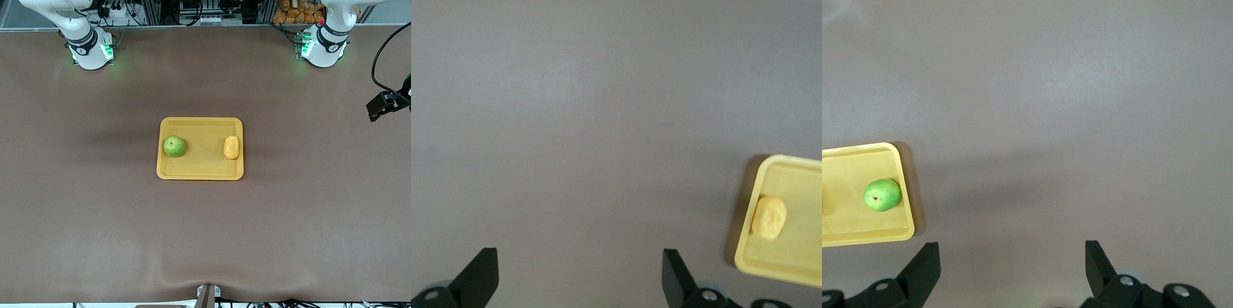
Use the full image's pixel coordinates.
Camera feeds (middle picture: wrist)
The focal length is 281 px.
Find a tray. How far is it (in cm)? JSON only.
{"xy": [798, 190], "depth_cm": 57.0}
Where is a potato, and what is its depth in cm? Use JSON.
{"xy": [769, 217], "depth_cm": 56.2}
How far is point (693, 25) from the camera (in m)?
0.547
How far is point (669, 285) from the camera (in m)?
0.136
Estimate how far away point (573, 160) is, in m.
0.617
